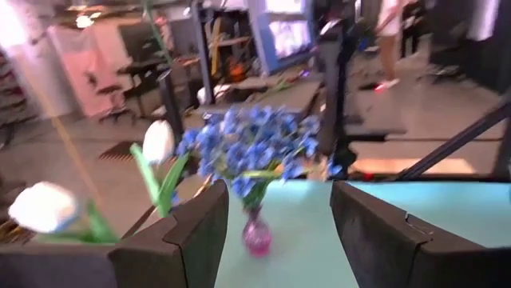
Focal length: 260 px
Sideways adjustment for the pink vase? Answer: left: 1.4 cm
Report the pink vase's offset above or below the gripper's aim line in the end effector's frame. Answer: down: 27.2 cm
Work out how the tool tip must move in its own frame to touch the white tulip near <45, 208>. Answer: left: 19.3 cm, down: 6.9 cm, forward: 9.1 cm
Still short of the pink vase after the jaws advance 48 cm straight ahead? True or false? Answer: false
